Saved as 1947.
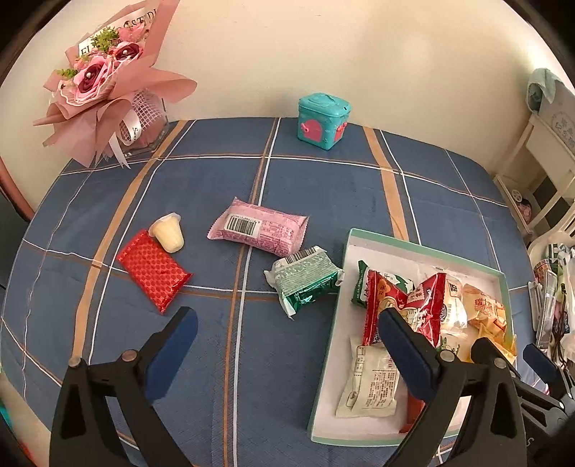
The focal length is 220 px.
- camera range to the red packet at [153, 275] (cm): 23
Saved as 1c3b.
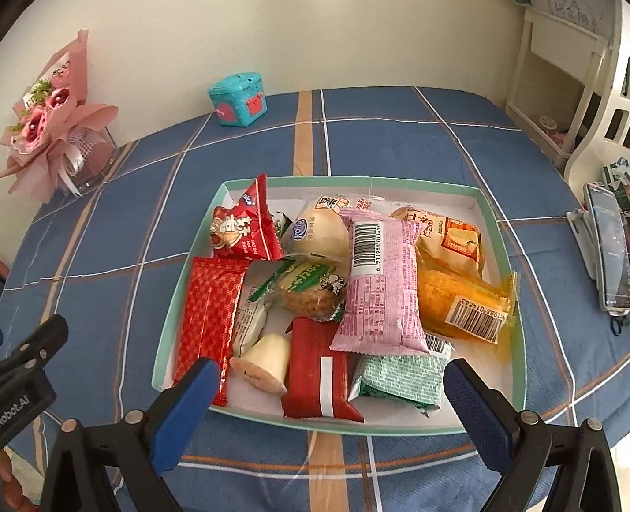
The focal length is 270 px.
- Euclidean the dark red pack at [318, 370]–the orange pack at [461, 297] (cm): 11
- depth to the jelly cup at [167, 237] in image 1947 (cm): 24
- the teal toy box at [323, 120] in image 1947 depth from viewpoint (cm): 32
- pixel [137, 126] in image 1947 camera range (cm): 26
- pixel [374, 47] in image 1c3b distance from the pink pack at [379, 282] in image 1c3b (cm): 51
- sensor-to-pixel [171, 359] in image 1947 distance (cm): 7
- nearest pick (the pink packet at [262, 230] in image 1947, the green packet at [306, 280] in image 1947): green packet
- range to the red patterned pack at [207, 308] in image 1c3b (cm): 20
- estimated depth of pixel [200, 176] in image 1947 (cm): 32
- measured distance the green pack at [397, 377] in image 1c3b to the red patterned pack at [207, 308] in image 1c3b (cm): 15
